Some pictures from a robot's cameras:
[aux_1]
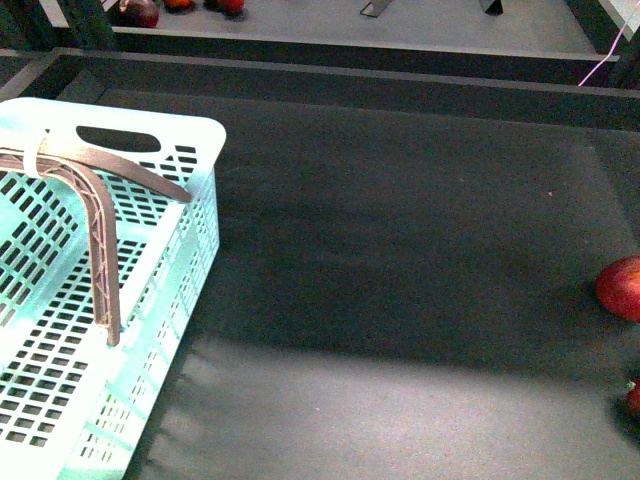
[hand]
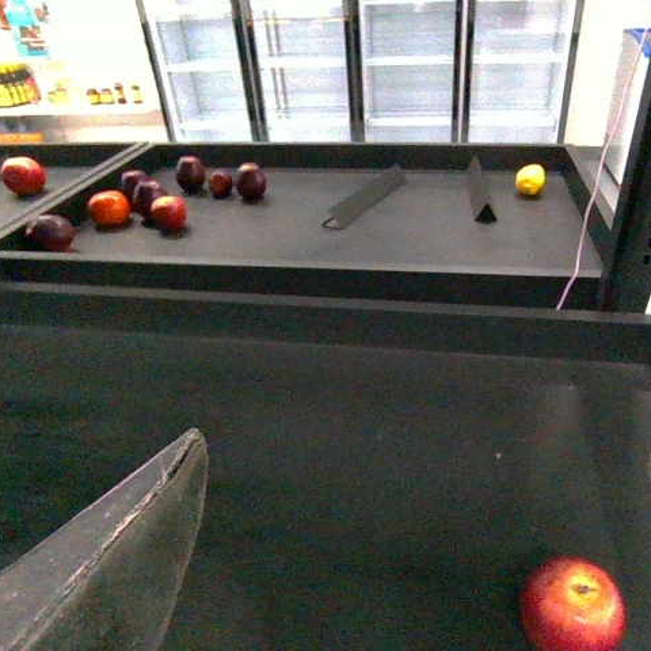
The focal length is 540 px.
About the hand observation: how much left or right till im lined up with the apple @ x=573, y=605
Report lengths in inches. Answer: 5.4 inches to the right
